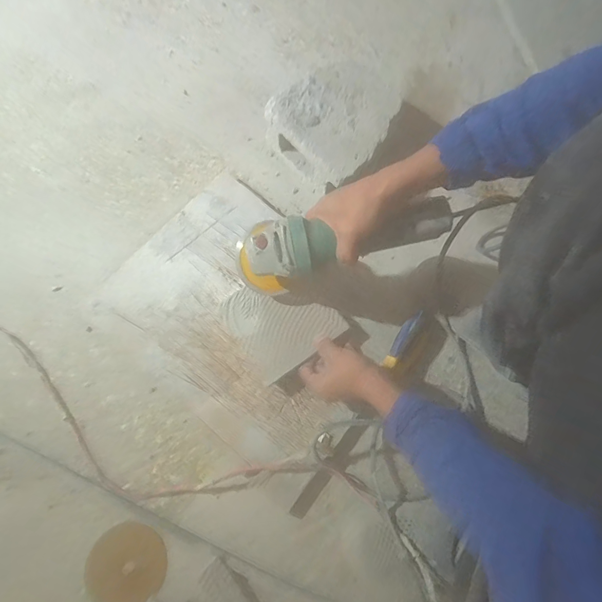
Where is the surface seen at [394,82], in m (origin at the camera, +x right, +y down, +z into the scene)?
(0.191, -0.450, 0.769)

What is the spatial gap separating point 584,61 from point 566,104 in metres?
0.033

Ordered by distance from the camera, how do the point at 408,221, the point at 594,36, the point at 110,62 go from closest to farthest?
1. the point at 408,221
2. the point at 110,62
3. the point at 594,36

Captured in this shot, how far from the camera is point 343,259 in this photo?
44.7 centimetres

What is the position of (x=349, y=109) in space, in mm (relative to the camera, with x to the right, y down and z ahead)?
(79, -314, 612)

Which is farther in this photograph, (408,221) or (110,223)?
(110,223)

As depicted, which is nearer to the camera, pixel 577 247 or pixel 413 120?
pixel 577 247

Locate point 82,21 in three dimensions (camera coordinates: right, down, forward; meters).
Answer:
(-0.452, -0.579, 0.755)

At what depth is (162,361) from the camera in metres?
0.552

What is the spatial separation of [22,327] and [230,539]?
1.456 feet

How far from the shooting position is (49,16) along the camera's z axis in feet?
2.492

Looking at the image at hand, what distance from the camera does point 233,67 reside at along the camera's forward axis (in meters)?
0.747

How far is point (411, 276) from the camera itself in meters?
0.623

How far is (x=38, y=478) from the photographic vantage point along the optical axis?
1.714ft

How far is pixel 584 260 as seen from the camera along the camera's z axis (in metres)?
0.258

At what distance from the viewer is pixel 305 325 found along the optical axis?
55.8 cm

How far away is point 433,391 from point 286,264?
31.7 centimetres

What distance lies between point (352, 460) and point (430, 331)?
24.3 cm

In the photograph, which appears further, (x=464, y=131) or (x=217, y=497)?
(x=217, y=497)

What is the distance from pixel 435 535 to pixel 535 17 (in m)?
1.175

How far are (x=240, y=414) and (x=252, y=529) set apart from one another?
0.153 metres

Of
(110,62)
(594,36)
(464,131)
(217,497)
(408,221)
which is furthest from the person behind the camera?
(594,36)

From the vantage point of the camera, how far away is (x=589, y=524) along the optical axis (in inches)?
10.67
